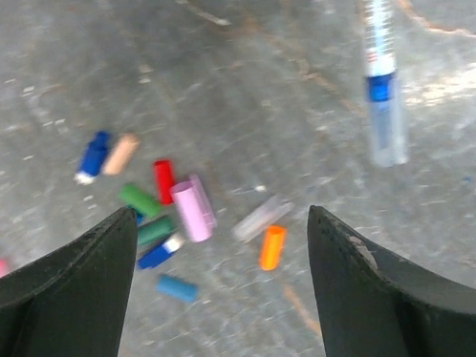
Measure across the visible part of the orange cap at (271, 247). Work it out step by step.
Real size ≈ 3.3 cm
Opposite edges: (267, 270), (276, 225)
Size in the image = sqrt((276 - 267)^2 + (270 - 225)^2) = 46 px
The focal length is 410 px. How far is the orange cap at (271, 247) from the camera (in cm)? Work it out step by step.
Depth = focal length * real size / size in the image = 410 * 3.3 / 46 = 29.4 cm
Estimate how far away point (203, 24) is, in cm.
25.5
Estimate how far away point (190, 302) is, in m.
0.325
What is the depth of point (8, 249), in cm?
34.8
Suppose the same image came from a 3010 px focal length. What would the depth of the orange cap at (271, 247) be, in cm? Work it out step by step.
Depth = focal length * real size / size in the image = 3010 * 3.3 / 46 = 215.9 cm
